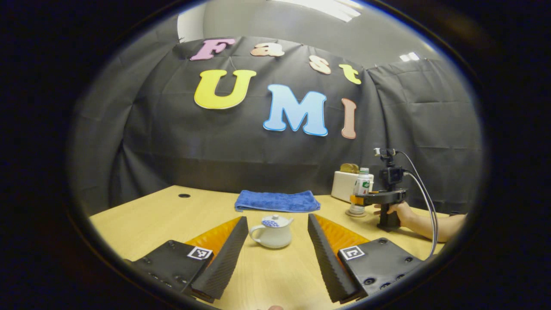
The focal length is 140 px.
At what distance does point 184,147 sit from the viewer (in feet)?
2.102

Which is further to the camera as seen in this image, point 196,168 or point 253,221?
point 196,168

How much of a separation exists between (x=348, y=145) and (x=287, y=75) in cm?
66.7

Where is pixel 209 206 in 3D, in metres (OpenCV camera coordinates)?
(-0.275, 0.216, 0.490)

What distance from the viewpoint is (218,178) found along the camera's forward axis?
2.257 feet

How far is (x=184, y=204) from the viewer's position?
44.6cm

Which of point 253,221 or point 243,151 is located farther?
point 243,151

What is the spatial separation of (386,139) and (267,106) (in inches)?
36.06

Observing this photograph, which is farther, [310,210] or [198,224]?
[310,210]

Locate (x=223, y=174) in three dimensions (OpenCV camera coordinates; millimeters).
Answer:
(-282, 87, 690)

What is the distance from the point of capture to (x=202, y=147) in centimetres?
66.2

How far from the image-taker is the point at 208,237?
92 mm

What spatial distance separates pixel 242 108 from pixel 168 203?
657 millimetres

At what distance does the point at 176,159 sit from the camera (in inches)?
24.99

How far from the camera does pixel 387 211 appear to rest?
30.3 cm

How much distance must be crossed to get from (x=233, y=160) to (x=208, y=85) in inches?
21.85

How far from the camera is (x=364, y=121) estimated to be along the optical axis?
852 mm

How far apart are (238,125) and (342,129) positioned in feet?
2.140

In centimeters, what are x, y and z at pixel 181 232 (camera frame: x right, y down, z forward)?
(-25.9, 22.5, 25.7)

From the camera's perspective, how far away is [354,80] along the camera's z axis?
85.9cm

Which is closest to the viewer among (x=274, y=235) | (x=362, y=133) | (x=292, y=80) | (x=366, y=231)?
(x=274, y=235)

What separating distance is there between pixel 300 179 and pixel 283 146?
23.0cm

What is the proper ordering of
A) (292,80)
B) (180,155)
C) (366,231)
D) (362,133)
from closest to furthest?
(366,231), (180,155), (292,80), (362,133)
